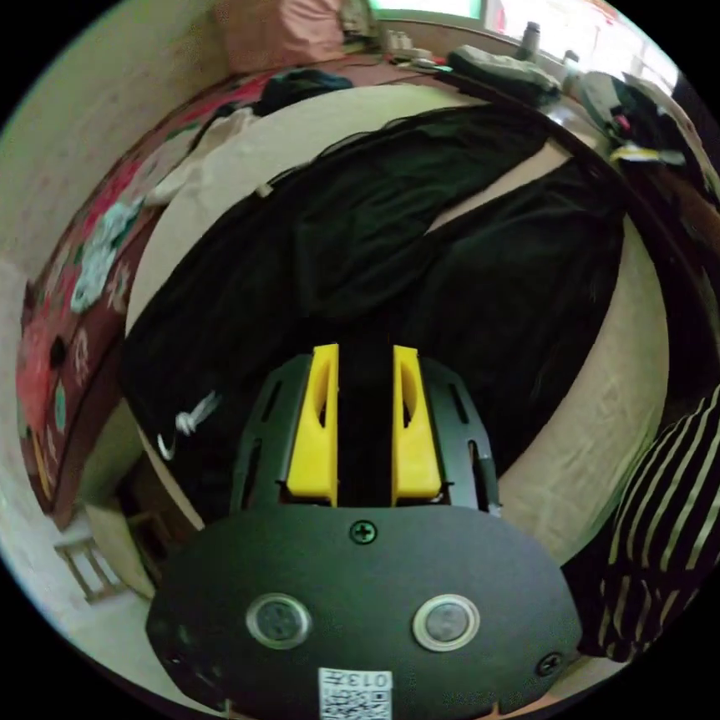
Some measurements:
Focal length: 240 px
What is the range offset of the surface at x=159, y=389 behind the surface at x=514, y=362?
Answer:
~4.8 cm
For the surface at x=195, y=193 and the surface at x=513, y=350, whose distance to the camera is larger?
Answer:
The surface at x=195, y=193
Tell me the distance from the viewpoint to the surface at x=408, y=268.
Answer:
~26.6 cm
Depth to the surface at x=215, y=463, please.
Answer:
~25.8 cm
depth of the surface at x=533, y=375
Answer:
~22.9 cm
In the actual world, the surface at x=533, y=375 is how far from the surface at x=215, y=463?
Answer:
~40.7 cm
